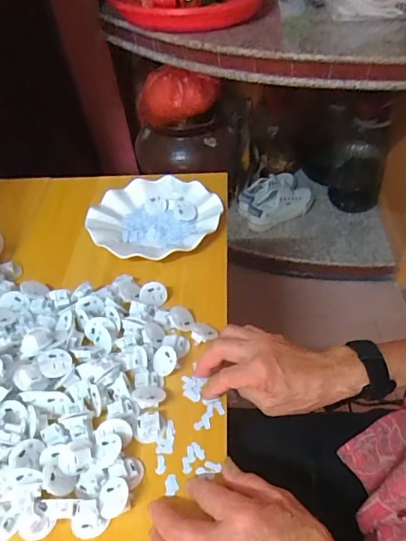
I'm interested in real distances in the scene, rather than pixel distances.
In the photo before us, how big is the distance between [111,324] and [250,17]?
2.726 ft

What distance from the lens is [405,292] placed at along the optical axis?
3.913 feet

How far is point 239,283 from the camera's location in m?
1.296

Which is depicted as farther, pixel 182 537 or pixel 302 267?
pixel 302 267

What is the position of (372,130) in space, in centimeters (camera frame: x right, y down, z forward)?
(46.7, -37.8, 121.5)

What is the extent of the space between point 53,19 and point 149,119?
0.957 ft

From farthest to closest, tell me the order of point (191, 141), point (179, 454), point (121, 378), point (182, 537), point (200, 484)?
1. point (191, 141)
2. point (121, 378)
3. point (179, 454)
4. point (200, 484)
5. point (182, 537)

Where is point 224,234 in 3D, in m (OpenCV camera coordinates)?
(0.033, -0.049, 0.642)

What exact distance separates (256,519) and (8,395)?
11.10 inches

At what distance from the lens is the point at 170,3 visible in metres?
1.017

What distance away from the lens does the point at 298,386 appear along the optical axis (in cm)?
39.0

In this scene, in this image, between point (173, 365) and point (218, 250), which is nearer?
point (173, 365)

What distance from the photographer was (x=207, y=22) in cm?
100.2

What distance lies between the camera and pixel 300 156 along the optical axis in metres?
1.548

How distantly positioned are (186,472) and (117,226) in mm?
386

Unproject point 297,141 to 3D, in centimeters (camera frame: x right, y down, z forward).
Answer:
(32.6, -43.0, 152.9)

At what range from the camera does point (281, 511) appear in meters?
0.313

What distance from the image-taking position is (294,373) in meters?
0.393

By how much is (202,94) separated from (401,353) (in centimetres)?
97.6

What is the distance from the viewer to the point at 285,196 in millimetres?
1356

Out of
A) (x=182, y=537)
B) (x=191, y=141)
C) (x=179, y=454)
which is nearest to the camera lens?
(x=182, y=537)

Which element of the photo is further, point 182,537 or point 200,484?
point 200,484

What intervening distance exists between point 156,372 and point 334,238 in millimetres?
945
